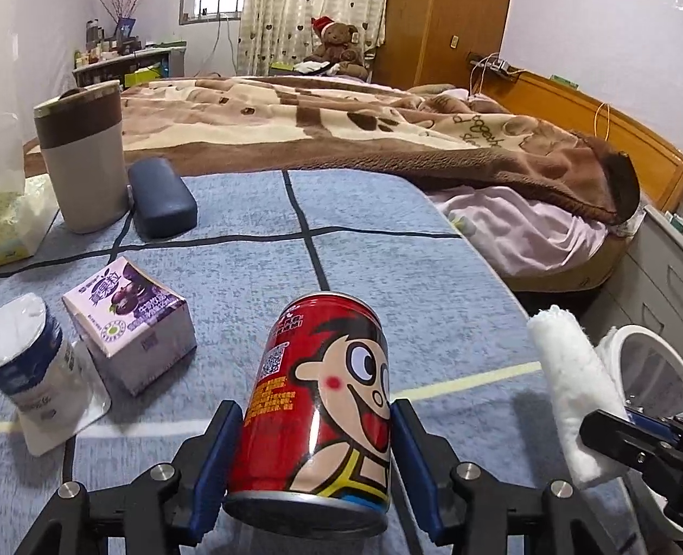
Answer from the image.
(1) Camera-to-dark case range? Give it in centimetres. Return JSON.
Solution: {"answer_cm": 25.1}
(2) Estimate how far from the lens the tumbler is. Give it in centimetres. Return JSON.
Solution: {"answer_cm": 20.9}
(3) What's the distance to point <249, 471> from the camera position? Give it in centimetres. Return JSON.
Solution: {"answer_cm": 7.8}
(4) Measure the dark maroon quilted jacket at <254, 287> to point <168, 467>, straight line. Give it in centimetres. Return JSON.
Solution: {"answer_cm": null}
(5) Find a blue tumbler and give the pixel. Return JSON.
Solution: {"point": null}
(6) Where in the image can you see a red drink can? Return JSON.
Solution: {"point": [320, 401]}
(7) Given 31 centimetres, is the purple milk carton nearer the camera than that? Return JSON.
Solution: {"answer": true}
